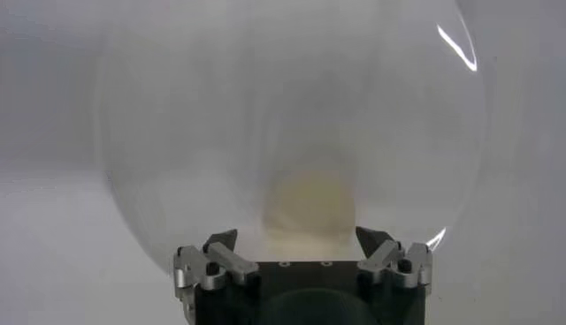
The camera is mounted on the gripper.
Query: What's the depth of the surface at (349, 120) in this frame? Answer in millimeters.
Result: 252 millimeters
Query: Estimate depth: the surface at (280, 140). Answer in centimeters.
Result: 24.1 centimeters
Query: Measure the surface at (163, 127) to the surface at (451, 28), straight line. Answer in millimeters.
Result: 256 millimeters
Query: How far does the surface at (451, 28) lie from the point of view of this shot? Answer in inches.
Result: 9.9 inches
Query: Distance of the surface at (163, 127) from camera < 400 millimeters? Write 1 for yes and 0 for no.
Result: 1
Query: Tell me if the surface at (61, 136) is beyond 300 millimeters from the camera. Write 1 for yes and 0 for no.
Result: 0
